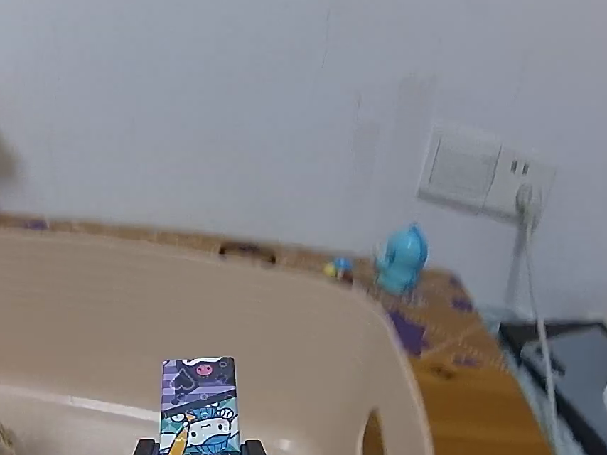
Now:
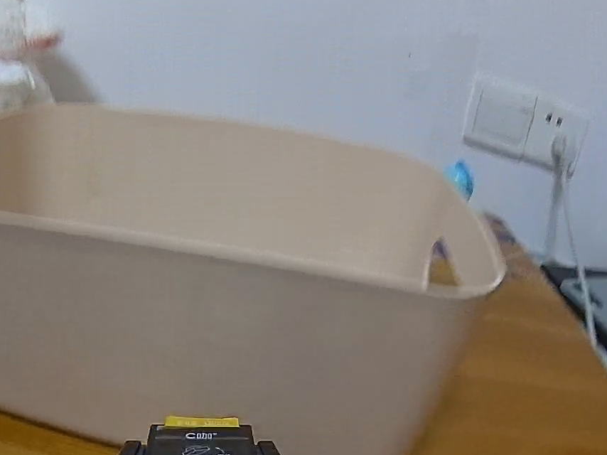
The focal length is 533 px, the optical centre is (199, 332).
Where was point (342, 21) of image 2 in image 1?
[284, 68]
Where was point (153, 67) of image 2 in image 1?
[74, 125]
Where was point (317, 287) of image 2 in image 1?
out of view
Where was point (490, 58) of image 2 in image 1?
[450, 105]
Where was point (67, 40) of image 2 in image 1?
out of view
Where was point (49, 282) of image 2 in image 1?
out of view
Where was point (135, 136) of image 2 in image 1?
[28, 265]
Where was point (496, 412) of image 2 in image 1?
out of view
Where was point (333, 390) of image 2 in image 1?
out of view
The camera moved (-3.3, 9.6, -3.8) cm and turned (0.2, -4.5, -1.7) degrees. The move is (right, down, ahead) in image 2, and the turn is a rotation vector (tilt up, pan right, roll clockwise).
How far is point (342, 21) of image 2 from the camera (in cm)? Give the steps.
Match in image 1: (284, 68)
Lens distortion: too large to triangulate
Depth by eye ≈ 53.6 cm
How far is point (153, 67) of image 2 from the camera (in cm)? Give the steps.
Match in image 1: (74, 125)
Lens distortion: too large to triangulate
Depth by eye ≈ 60.6 cm
